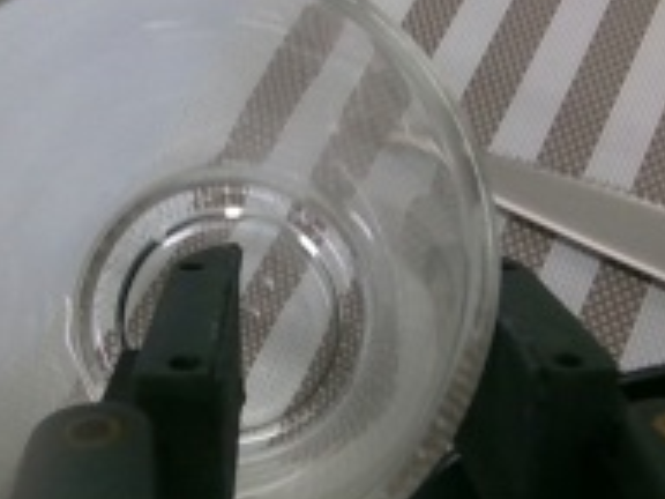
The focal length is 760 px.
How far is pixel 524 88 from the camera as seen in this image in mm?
192

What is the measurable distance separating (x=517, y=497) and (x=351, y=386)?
81mm

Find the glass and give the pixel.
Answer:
(64, 195)

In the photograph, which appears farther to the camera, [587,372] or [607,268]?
[607,268]

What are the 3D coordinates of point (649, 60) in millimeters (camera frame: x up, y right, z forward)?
(47, 79, 196)

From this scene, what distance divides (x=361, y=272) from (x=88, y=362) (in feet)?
0.20

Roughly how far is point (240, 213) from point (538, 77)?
0.08 meters

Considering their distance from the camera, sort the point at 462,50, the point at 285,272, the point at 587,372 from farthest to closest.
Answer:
the point at 462,50, the point at 285,272, the point at 587,372

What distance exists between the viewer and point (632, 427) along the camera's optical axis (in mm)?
72

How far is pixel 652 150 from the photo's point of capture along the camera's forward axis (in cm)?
18.7

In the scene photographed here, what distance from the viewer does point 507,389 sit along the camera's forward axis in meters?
0.08

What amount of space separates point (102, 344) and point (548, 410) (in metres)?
0.11

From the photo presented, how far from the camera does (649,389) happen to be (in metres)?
0.14

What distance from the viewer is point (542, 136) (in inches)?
7.36

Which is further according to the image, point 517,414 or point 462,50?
point 462,50

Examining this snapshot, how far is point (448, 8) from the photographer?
7.87 inches

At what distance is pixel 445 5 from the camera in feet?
0.66

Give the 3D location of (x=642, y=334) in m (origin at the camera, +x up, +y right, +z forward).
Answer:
(-0.019, 0.067, 0.170)
